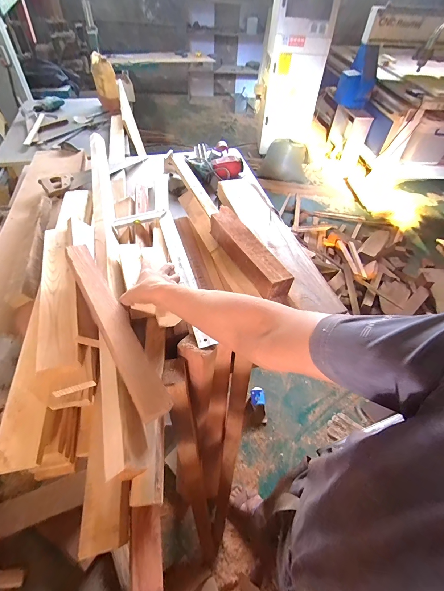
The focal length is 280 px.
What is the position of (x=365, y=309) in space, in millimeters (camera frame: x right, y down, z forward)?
(981, 98, 1897)

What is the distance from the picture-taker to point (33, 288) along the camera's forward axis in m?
0.711

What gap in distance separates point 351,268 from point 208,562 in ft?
6.066

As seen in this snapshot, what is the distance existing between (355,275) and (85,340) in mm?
1924

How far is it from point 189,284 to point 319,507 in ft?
1.553

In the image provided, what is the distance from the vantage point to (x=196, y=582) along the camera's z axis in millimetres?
962

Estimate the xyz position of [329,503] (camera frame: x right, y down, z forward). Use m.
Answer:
(0.117, 0.226, 0.302)

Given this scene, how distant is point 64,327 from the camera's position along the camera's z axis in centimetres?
55.1

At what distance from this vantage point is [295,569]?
1.077 ft

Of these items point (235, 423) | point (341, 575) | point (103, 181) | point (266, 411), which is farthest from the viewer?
point (266, 411)

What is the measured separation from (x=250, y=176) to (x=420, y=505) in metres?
1.330

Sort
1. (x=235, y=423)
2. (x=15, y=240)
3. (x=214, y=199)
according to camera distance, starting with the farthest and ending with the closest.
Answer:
(x=214, y=199) > (x=15, y=240) > (x=235, y=423)

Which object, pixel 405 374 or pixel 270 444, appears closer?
pixel 405 374

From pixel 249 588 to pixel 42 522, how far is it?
0.821 m

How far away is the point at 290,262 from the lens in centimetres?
71.4

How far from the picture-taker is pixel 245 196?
0.904 meters

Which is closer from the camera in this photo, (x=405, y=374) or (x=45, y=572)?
(x=405, y=374)

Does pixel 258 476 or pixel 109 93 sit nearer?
pixel 258 476

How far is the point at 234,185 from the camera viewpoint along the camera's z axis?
3.070 feet

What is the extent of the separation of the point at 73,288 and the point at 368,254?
2.079 m

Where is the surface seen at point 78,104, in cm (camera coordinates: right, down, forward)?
(-92.3, -123.2, 179.4)

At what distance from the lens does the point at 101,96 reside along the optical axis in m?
1.762

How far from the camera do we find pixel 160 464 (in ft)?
1.469
